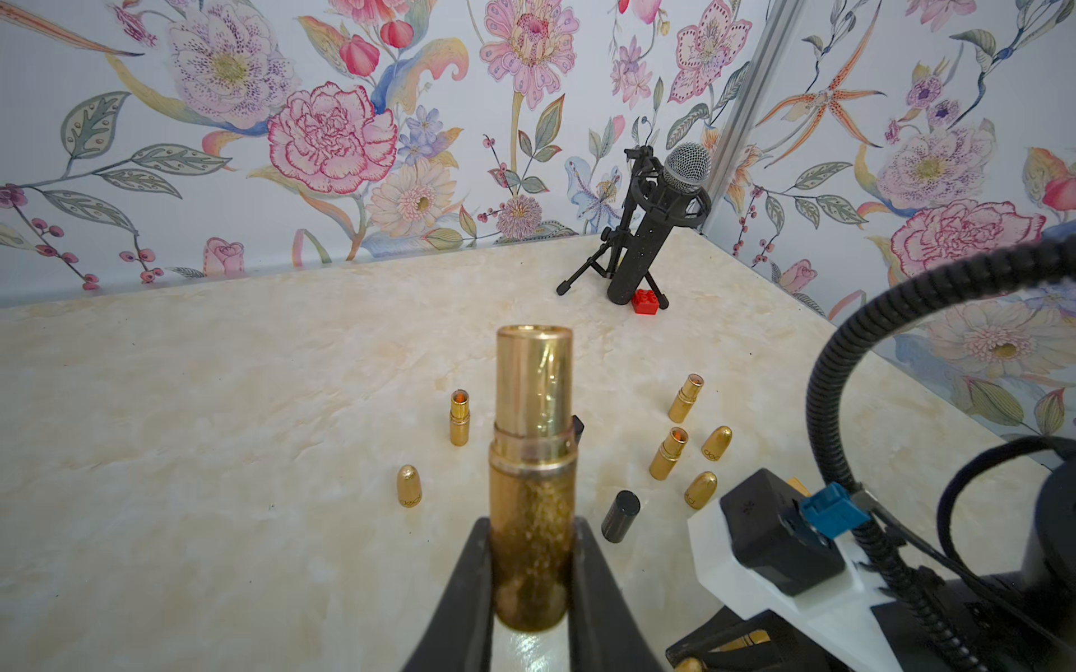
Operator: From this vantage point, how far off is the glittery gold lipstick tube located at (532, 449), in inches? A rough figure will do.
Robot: It's about 3 inches away.
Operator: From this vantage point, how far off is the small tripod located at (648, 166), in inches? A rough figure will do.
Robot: It's about 19 inches away.
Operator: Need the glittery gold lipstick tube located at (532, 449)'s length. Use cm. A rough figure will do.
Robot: I'd guess 6 centimeters.
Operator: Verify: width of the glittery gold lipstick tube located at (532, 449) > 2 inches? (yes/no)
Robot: No.
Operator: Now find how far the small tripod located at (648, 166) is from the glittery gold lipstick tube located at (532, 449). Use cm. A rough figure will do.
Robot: Looks like 48 centimeters.
